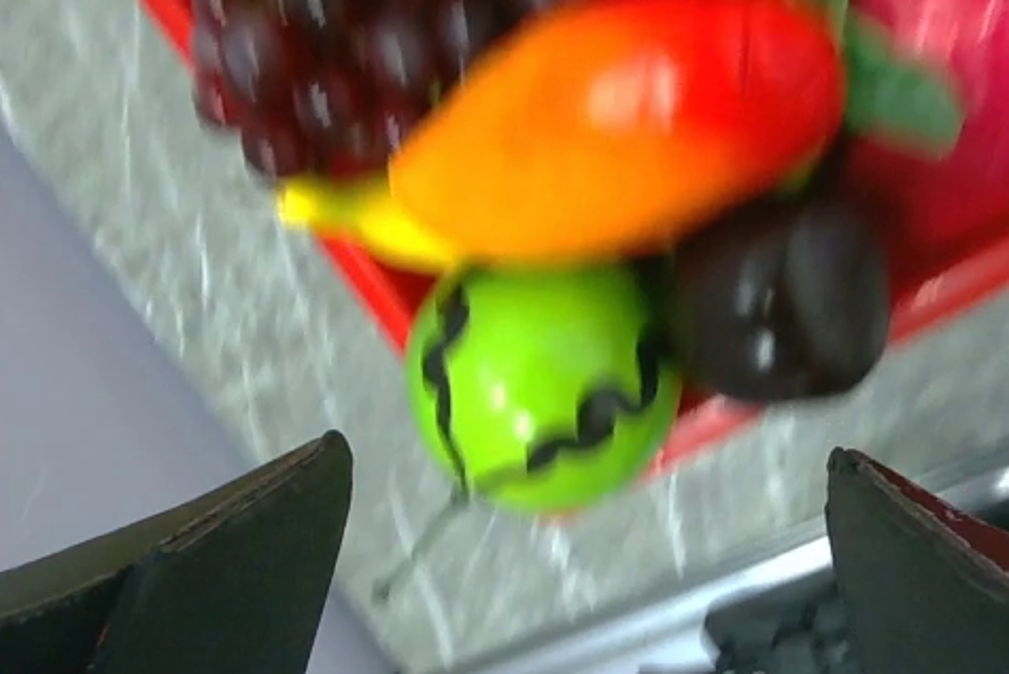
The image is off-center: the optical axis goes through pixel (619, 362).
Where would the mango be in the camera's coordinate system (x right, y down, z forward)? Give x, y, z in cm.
(0.1, -5.2, 17.4)

